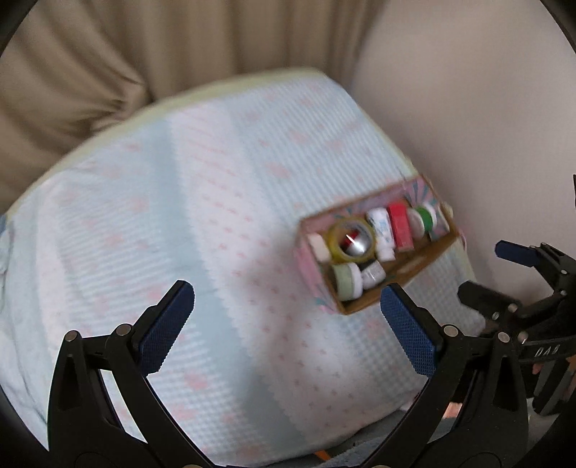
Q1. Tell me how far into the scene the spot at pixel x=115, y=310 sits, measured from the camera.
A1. 0.342 meters from the camera.

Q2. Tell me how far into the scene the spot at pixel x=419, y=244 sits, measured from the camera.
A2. 0.466 meters from the camera.

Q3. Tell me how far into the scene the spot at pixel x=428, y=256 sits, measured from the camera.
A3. 0.379 meters from the camera.

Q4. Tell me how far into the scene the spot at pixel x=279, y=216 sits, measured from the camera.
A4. 0.468 meters from the camera.

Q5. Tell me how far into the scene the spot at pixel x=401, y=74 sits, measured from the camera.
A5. 0.587 meters from the camera.

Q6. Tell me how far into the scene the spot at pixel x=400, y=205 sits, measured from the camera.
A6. 0.456 meters from the camera.

